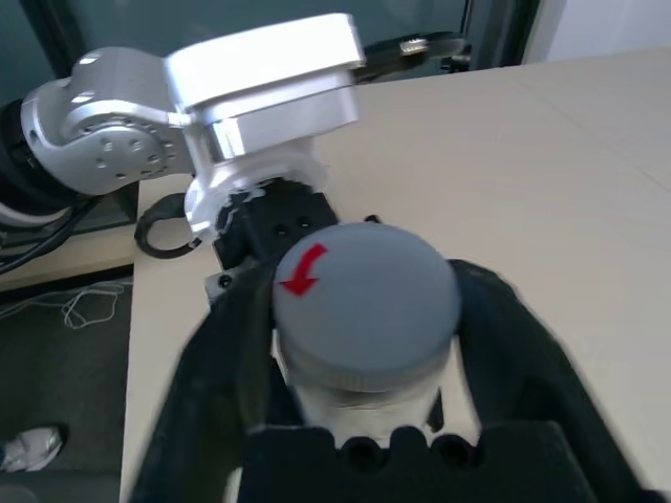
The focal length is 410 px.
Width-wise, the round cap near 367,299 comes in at 0.048 meters.
